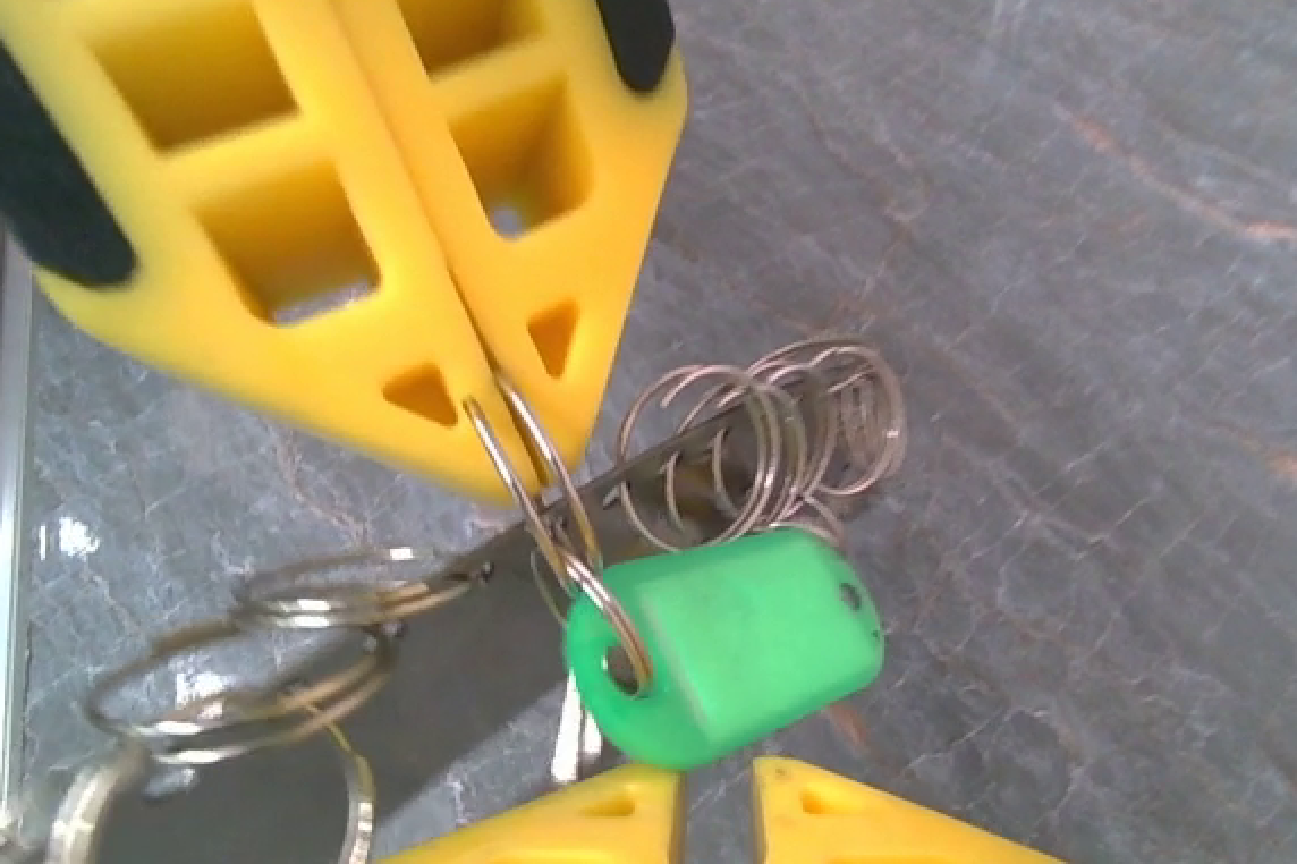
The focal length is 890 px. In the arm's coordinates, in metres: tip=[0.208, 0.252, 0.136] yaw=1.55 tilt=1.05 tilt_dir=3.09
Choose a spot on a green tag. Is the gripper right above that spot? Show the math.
Green tag: at (760, 627)
Going straight down, the gripper lands at: (724, 800)
Offset right in the image ≈ 0.005 m
Offset up in the image ≈ 0.017 m
Image right, in the arm's axes = (cos(yaw), sin(yaw)) = (cos(1.55), sin(1.55)) = (0.021, 1.000)
Image up, in the arm's axes = (-sin(yaw), cos(yaw)) = (-1.000, 0.021)
Move = offset right × image right + offset up × image up = 0.005 × (0.021, 1.000) + 0.017 × (-1.000, 0.021) = (-0.017, 0.005) m
Target = tip + move = (0.208, 0.252) + (-0.017, 0.005) = (0.191, 0.257) m
Distance to move = √((-0.017)² + 0.005²) = 0.018 m
Lined up (within 0.02 m)? 0.018 < 0.02, so yes
